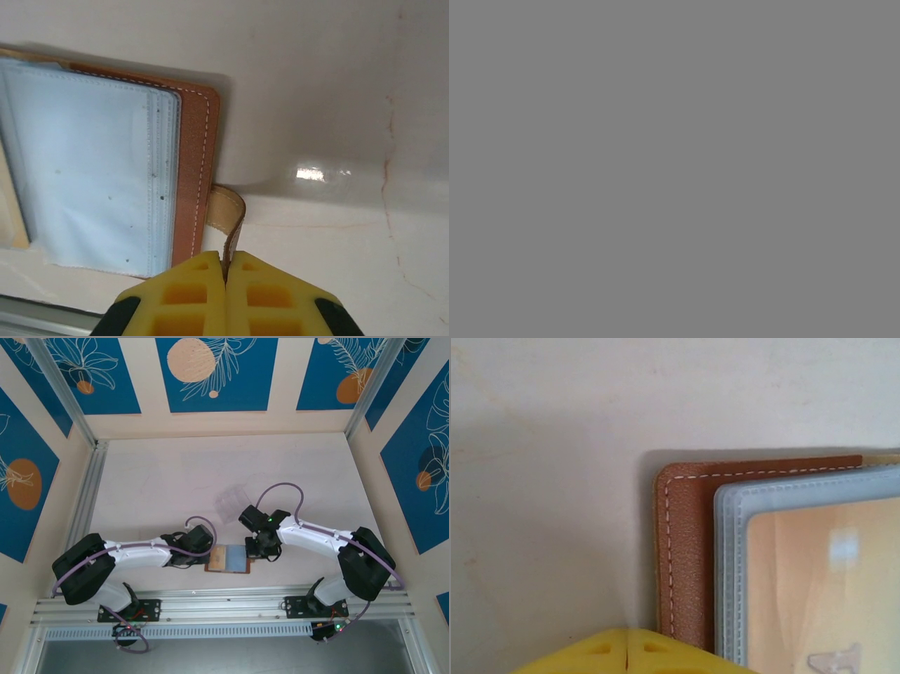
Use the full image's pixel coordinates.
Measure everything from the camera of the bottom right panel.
**Is the tan credit card at x=838, y=602 left or right of the robot hand?
A: right B: left**
A

**gripper cam: up or down to line up with the tan credit card at x=838, y=602?
A: down B: up**
B

**From the camera, how far is the tan credit card at x=838, y=602?
A: 3.9 cm B: 6.0 cm C: 9.1 cm D: 2.6 cm**
C

